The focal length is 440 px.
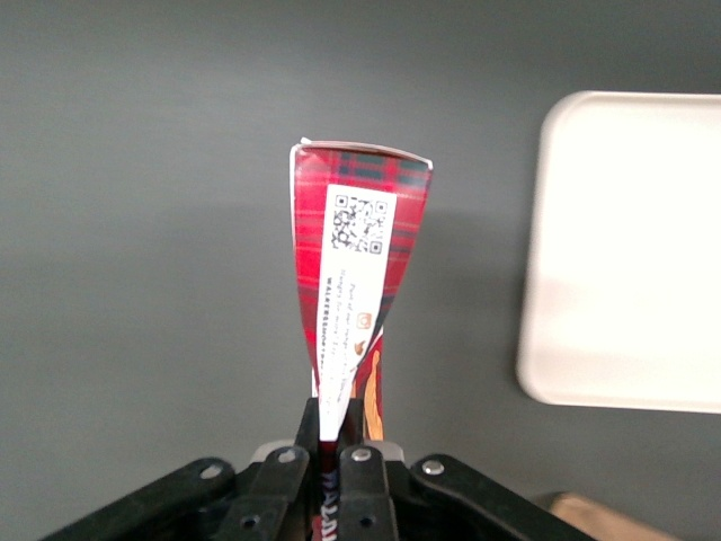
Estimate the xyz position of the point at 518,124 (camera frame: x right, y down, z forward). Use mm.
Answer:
(127, -125, 357)

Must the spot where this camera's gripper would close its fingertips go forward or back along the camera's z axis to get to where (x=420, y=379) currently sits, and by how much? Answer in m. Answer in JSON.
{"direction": "forward", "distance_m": 0.235}

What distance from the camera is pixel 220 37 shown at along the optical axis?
35.4 cm

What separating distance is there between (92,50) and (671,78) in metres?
0.471

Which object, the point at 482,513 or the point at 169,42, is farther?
the point at 169,42

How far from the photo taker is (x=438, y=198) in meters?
0.370

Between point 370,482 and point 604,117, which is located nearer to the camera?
point 370,482

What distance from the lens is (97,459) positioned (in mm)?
427

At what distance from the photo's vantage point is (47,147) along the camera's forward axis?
1.229ft

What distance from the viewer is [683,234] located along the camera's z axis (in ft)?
1.202

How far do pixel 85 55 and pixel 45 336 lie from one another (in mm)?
252

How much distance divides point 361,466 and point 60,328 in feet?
1.334

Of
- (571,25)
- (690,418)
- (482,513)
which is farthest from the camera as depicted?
(690,418)

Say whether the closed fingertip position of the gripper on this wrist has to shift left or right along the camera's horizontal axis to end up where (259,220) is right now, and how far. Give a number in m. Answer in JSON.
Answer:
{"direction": "left", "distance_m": 0.078}

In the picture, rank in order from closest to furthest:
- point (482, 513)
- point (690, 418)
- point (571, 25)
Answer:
point (482, 513), point (571, 25), point (690, 418)

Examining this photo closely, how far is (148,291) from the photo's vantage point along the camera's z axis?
1.293 feet

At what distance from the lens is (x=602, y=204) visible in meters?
0.364

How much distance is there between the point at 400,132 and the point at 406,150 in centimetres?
1.5

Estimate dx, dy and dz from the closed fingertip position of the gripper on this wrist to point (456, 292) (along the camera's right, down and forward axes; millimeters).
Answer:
(94, -38, 220)

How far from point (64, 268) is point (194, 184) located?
146 millimetres

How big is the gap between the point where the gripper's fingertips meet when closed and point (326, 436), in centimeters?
3.6

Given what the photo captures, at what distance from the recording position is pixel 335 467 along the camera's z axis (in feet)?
0.434

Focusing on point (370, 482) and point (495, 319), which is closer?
point (370, 482)

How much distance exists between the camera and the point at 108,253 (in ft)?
1.277

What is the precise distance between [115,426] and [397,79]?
41.1 cm

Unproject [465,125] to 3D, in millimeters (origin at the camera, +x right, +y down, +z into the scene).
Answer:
(84, -124, 359)

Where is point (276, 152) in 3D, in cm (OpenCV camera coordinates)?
(-7.3, -10.4, 36.8)
